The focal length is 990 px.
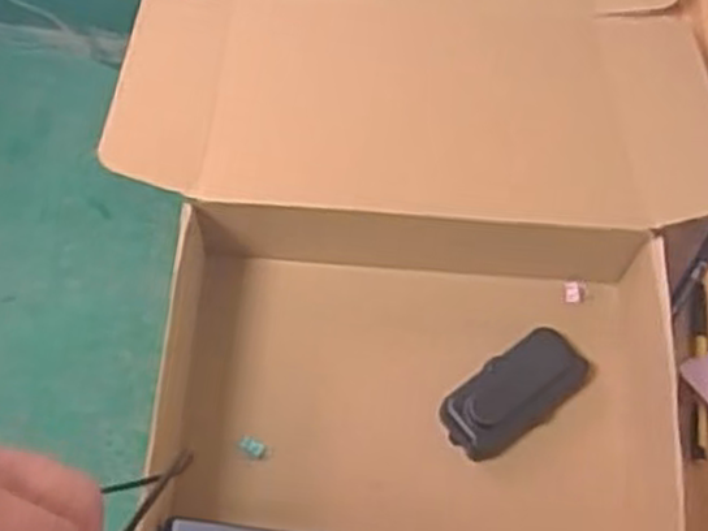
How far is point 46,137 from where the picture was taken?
1.520 meters

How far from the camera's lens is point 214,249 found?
0.735 meters

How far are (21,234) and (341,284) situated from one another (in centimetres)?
88.0

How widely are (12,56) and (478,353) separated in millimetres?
1152

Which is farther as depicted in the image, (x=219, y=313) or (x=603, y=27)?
(x=603, y=27)

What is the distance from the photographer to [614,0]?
2.821ft

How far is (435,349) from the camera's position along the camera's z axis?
2.351 ft

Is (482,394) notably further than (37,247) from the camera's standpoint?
No

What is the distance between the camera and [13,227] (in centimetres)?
146.7

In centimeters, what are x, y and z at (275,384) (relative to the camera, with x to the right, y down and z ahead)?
(-5.6, 8.5, 70.7)

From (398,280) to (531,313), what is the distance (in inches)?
3.94

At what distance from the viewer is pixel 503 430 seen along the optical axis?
68.4 cm

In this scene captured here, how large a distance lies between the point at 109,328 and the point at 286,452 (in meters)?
0.799

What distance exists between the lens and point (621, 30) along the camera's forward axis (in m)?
0.856

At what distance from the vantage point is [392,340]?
718 mm

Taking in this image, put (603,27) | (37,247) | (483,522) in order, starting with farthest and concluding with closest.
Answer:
(37,247) > (603,27) > (483,522)

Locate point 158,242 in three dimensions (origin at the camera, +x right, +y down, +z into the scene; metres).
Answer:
(-0.298, -0.035, 1.493)

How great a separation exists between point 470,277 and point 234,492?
0.764 feet

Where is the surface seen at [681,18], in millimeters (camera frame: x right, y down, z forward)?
(278, -209, 850)

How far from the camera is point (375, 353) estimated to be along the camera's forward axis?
71.5 centimetres

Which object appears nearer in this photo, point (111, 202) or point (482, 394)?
point (482, 394)

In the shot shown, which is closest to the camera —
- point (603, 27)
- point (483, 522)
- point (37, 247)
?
point (483, 522)

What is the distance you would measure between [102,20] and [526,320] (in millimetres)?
1048
